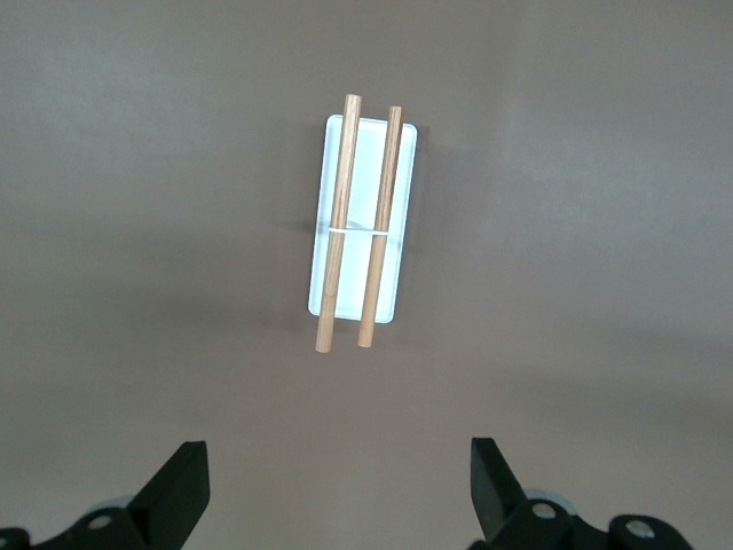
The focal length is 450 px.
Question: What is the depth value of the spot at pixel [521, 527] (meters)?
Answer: 0.099 m.

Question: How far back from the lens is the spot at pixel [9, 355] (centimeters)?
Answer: 56.6 cm.

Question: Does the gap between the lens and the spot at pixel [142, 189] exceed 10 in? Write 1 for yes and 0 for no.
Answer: 1

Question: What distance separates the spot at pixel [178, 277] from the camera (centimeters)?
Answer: 54.9 cm.

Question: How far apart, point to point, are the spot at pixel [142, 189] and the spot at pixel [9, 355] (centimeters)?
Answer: 28.2 cm.

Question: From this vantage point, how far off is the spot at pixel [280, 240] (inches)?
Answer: 21.3 in.

